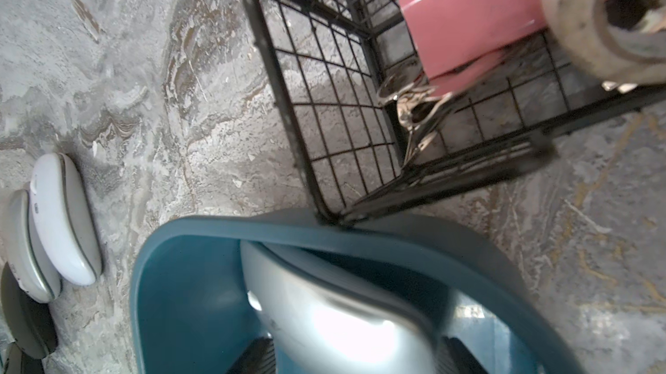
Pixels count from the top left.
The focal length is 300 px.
Quick one: in the hand's frame, is the mouse seen at (341,312) up or down from the tool line, and how far? [millimetres] Tell me briefly.
Shift 9 mm up to line up.
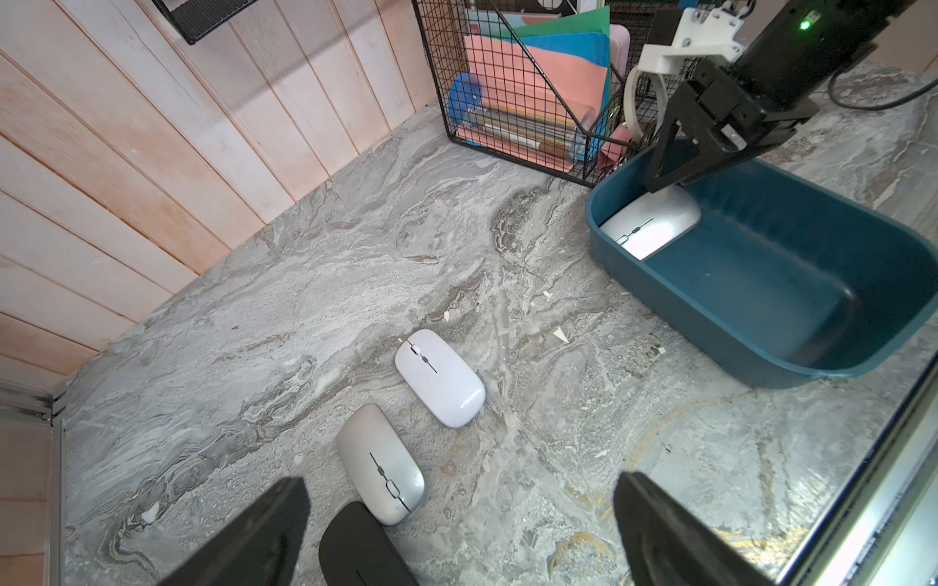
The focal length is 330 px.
Quick one: in the hand's frame, is the black mouse seen at (360,548) up or down from the tool line, and how far? [millimetres] Tell me briefly.
Shift 218 mm down to line up.
